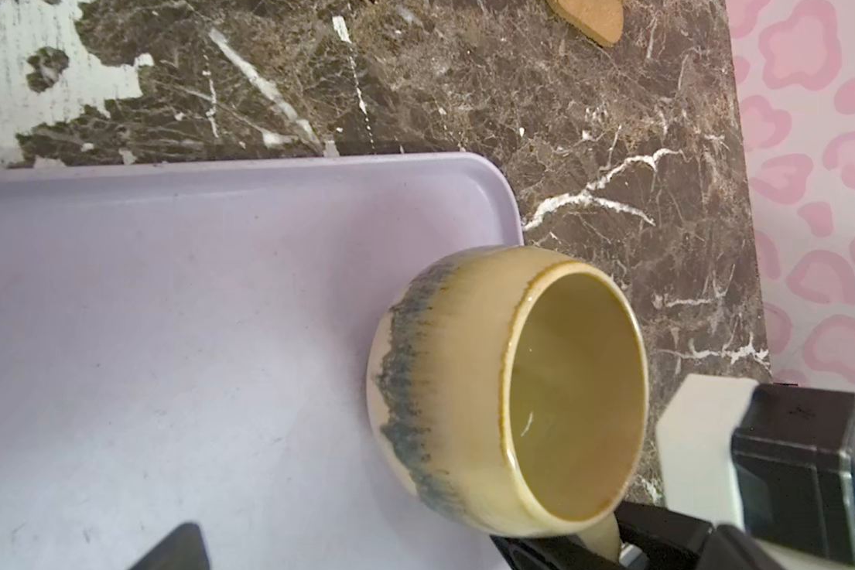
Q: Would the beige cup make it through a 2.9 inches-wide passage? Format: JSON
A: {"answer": false}
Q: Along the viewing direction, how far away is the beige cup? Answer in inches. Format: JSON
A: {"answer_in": 6.4}
